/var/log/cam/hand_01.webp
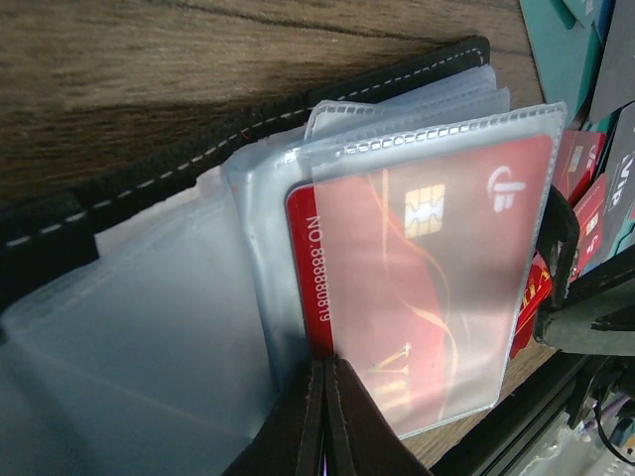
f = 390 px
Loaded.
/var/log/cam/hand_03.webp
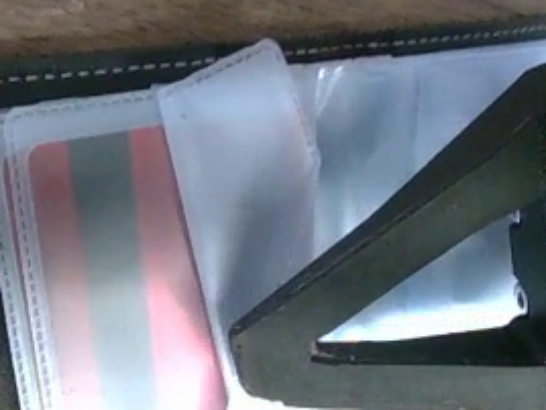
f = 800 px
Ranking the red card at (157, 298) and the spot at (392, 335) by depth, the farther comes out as the spot at (392, 335).
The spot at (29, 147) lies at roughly 12.5cm from the camera.
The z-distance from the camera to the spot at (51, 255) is 13.0cm.
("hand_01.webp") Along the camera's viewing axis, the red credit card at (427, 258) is 8.3cm out.
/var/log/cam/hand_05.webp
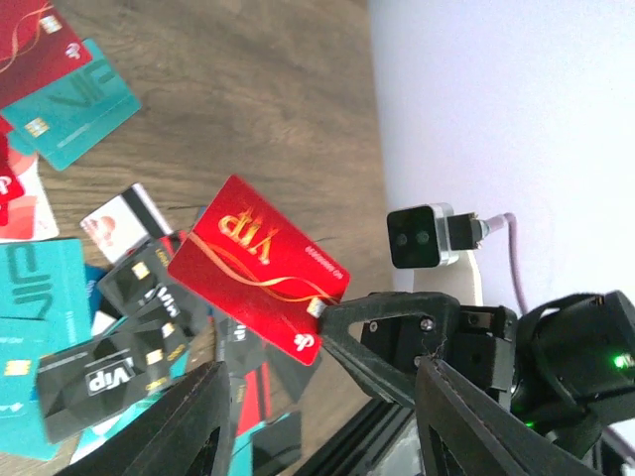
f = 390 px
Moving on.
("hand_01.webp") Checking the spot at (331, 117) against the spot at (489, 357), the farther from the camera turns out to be the spot at (489, 357).
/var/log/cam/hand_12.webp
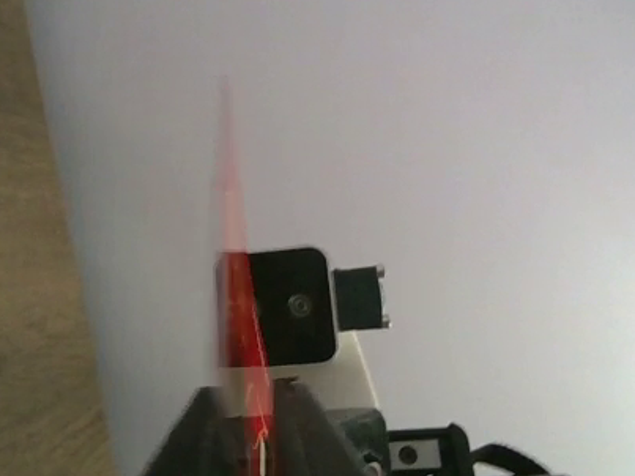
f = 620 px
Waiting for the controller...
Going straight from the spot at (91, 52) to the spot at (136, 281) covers 28.1cm.
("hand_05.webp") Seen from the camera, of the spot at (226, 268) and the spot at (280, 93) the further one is the spot at (280, 93).
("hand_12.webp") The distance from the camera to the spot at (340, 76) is 68.2cm.
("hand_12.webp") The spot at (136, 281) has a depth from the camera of 70.4cm.
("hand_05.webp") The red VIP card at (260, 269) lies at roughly 17.7cm from the camera.
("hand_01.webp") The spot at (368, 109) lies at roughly 6.9cm from the camera.
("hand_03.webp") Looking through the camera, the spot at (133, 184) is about 13.4cm away.
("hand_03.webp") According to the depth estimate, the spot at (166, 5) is 14.6cm from the camera.
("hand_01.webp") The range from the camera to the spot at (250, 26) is 6.1cm.
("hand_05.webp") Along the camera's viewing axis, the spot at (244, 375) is 37.1cm out.
